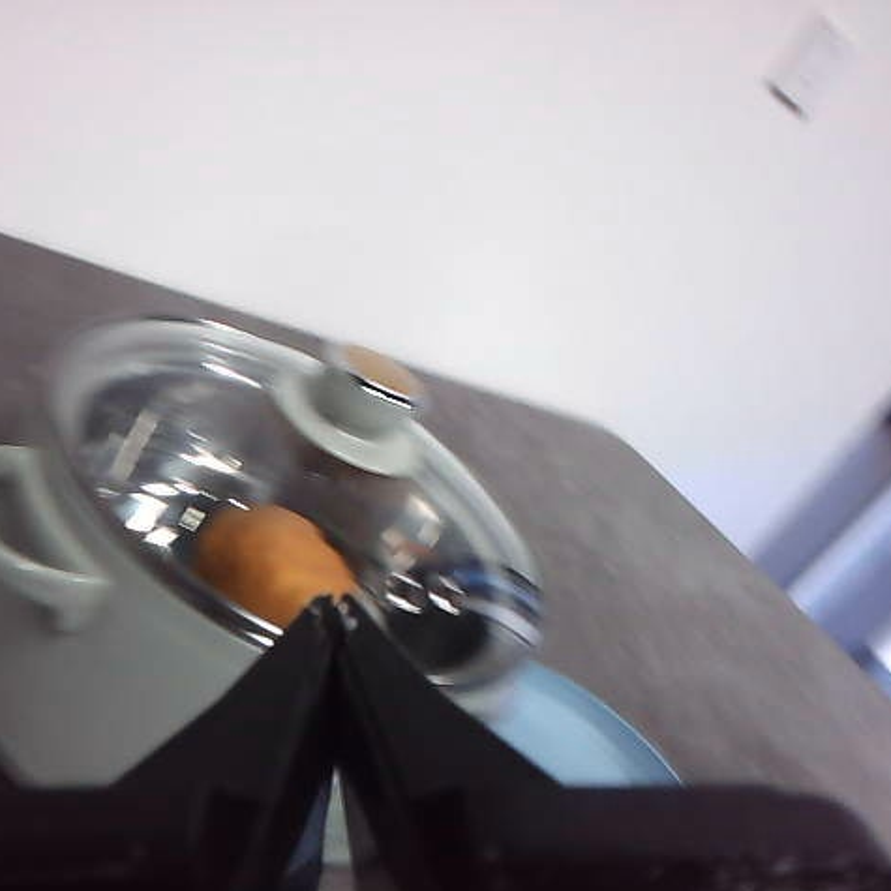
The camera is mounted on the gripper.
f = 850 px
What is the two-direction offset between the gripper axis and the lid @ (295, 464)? 1.6 cm left and 6.1 cm down.
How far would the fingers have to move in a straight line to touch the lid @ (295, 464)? Approx. 23.4 cm.
